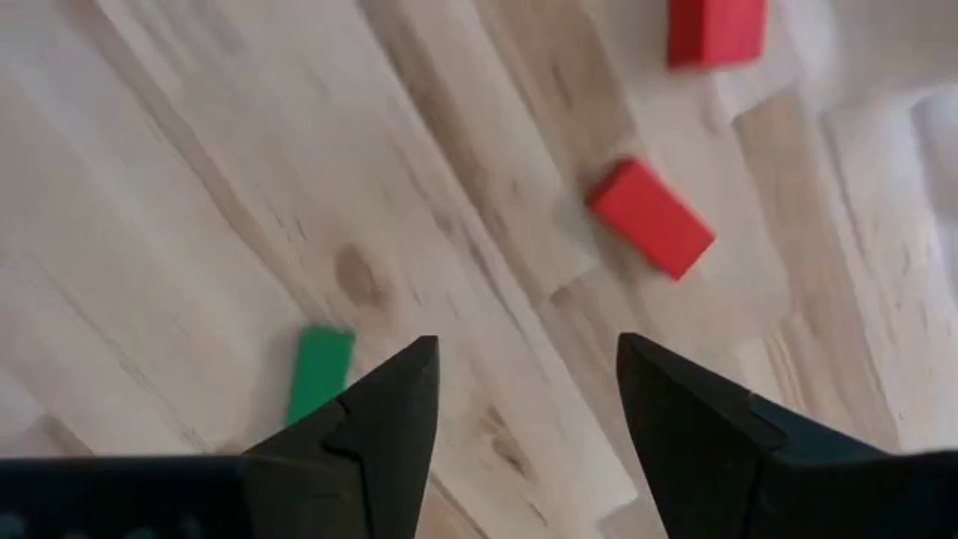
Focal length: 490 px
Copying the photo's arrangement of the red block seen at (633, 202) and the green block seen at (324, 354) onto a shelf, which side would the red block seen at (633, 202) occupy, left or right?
Right.
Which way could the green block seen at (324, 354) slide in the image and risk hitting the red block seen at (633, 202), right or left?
Right.
